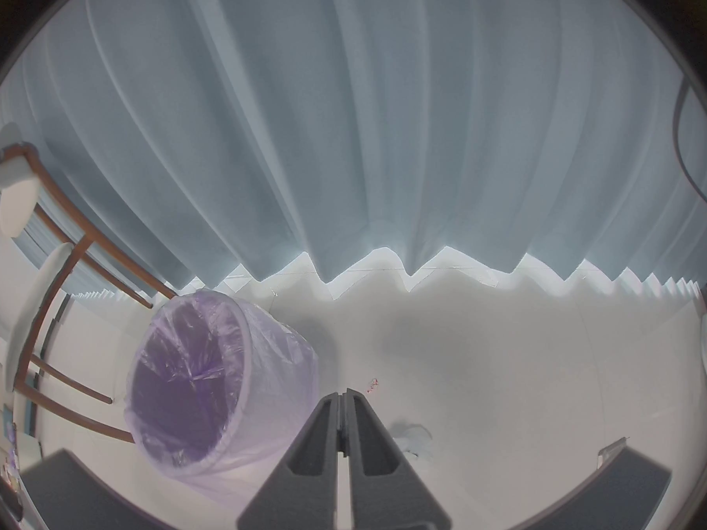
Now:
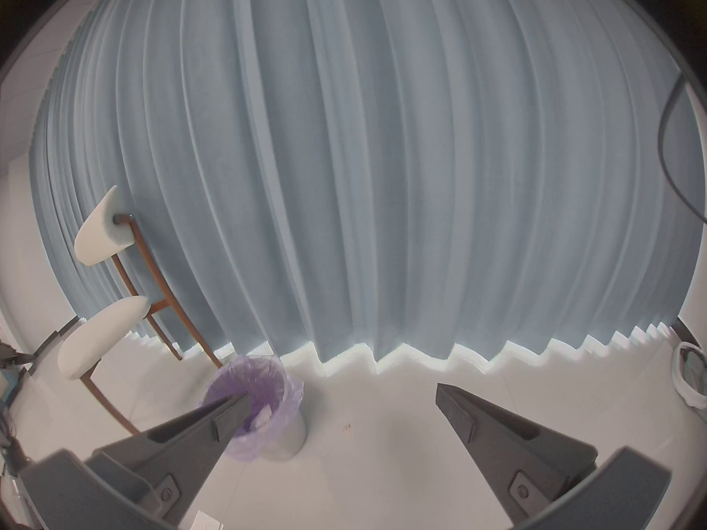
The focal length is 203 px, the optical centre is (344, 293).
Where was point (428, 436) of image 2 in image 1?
[494, 391]
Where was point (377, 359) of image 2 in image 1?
[410, 271]
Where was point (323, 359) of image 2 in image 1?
[325, 276]
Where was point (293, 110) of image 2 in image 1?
out of view
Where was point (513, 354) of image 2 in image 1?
[584, 276]
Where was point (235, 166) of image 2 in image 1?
out of view
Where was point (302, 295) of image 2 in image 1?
[272, 165]
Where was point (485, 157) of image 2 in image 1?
out of view
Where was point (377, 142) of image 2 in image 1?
out of view
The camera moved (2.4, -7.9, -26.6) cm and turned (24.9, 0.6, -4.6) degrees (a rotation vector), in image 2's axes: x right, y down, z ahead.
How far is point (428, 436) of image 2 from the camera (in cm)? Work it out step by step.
Match in image 1: (494, 391)
Lens distortion: too large to triangulate
Depth by eye ≈ 45.7 cm
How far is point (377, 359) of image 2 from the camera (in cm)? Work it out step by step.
Match in image 1: (410, 271)
Lens distortion: small
Without the rotation = (410, 271) rotated by (-24.9, -0.6, 4.6) degrees = (409, 367)
Disparity in x = 409 − 377 = 32 px
Pixels from centre = 409 − 344 = 65 px
Depth = (focal length × move right − pixels from centre × move ahead) ÷ disparity = (203 × 2.4 − 65 × (-26.6)) ÷ 32 = (487.2 − (-1729)) ÷ 32 = 2216.2 ÷ 32 = 69.3 cm
